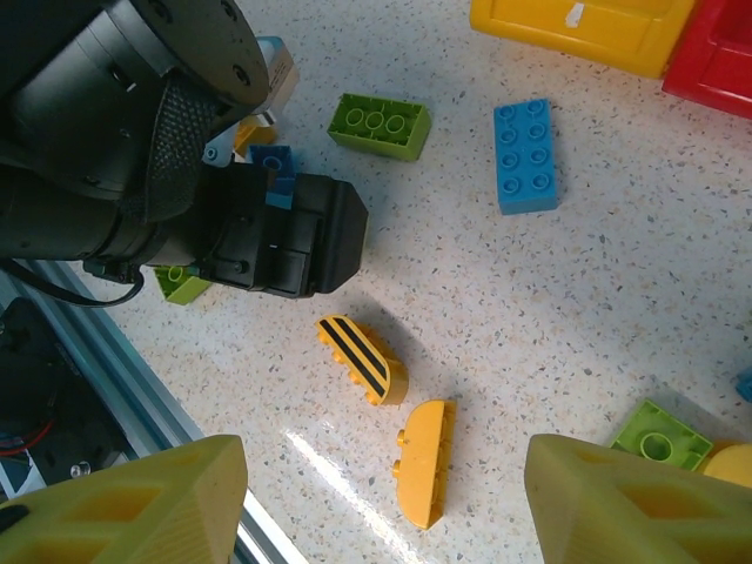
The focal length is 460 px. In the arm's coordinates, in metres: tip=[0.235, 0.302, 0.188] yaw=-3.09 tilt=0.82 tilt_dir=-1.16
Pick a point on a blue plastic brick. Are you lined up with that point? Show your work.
Blue plastic brick: at (525, 179)
Going straight down, the gripper lands at: (498, 438)
Offset right in the picture ≈ 0.029 m
Offset up in the picture ≈ 0.141 m
Picture right, in the arm's axes = (cos(yaw), sin(yaw)) = (cos(-3.09), sin(-3.09)) = (-0.999, -0.052)
Picture up, in the arm's axes = (-sin(yaw), cos(yaw)) = (0.052, -0.999)
Move = offset right * picture right + offset up * picture up = 0.029 * (-0.999, -0.052) + 0.141 * (0.052, -0.999) = (-0.022, -0.142) m
Target = tip + move = (0.235, 0.302) + (-0.022, -0.142) = (0.213, 0.160) m
Distance to move = sqrt((-0.022)^2 + (-0.142)^2) = 0.144 m
Lined up (within 0.02 m)? 0.144 >= 0.02, so no
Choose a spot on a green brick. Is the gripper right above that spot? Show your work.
Green brick: at (380, 126)
Going straight down, the gripper lands at: (498, 438)
Offset right in the picture ≈ -0.057 m
Offset up in the picture ≈ 0.196 m
Picture right, in the arm's axes = (cos(yaw), sin(yaw)) = (cos(-3.09), sin(-3.09)) = (-0.999, -0.052)
Picture up, in the arm's axes = (-sin(yaw), cos(yaw)) = (0.052, -0.999)
Move = offset right * picture right + offset up * picture up = -0.057 * (-0.999, -0.052) + 0.196 * (0.052, -0.999) = (0.067, -0.193) m
Target = tip + move = (0.235, 0.302) + (0.067, -0.193) = (0.302, 0.109) m
Distance to move = sqrt(0.067^2 + (-0.193)^2) = 0.204 m
Lined up (within 0.02 m)? 0.204 >= 0.02, so no
